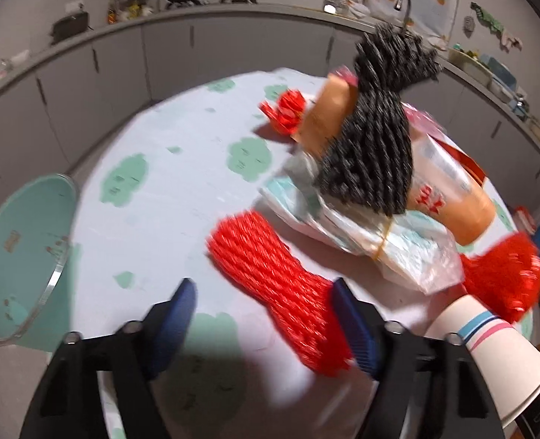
What depth would a depth sensor at the camera report for the point at (334, 344)? In cm, please. Leave out the unit.
9.9

What distance separates the round table at pixel (172, 209) from the camera? In cm, please. Leave out the unit.
15.6

Measure the plastic-wrapped packet at pixel (366, 236) to the round table at pixel (172, 209), straight line. In cm, please. Leave out the unit.
13.0

For the point at (241, 162) and the plastic-wrapped packet at pixel (366, 236), which is farther from the camera?
point at (241, 162)

Which has the larger distance to the camera, the orange cup at pixel (449, 198) or the point at (174, 92)?
point at (174, 92)

